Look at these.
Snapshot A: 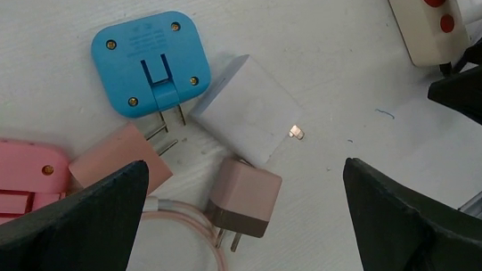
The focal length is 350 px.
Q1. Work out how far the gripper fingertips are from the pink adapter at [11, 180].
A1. Around 13.5 cm

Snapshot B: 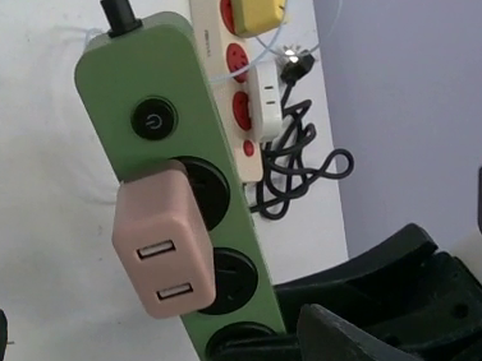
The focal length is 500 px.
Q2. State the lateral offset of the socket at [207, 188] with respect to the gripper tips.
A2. Right 1.9 cm

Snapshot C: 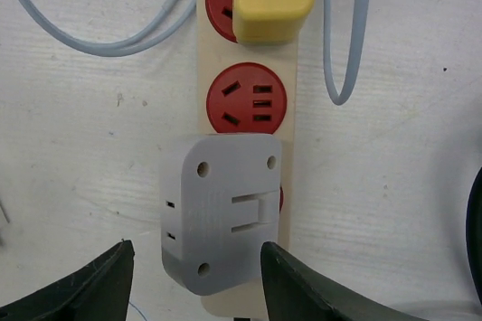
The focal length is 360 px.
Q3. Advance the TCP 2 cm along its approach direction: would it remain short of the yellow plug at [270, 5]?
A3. Yes

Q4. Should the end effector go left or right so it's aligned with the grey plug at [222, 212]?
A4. Right

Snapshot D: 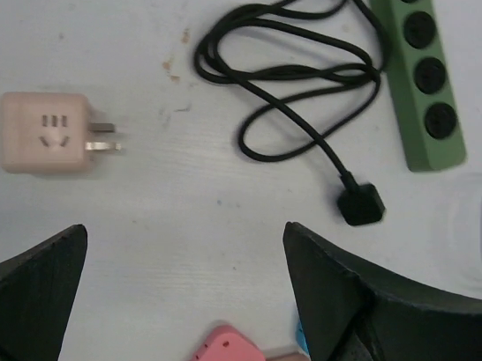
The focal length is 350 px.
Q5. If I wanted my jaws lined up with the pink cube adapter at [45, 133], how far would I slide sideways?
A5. Left 10.1 cm

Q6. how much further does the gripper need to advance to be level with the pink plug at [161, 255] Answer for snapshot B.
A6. Around 2.2 cm

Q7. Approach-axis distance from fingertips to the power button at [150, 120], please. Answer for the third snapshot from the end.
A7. Around 7.1 cm

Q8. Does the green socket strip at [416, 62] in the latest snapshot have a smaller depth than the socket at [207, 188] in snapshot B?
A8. No

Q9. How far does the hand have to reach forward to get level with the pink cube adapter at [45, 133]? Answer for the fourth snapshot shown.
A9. Around 9.7 cm

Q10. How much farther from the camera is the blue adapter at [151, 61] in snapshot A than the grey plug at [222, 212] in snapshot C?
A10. 7.1 cm

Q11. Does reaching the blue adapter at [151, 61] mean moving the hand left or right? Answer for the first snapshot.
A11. Left

